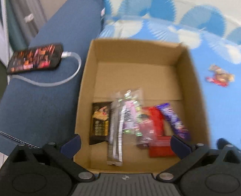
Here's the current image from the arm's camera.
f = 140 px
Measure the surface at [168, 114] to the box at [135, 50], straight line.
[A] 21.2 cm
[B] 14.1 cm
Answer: [A] 21.2 cm
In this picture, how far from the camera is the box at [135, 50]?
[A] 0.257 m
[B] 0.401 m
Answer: [B] 0.401 m
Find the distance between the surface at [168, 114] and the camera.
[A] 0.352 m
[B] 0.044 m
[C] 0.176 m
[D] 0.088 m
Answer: [A] 0.352 m
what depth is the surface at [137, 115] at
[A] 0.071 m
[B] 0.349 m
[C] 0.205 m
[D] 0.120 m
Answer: [B] 0.349 m
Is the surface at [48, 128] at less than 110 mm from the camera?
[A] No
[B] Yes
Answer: [A] No
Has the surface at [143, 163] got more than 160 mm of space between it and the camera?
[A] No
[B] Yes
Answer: [B] Yes
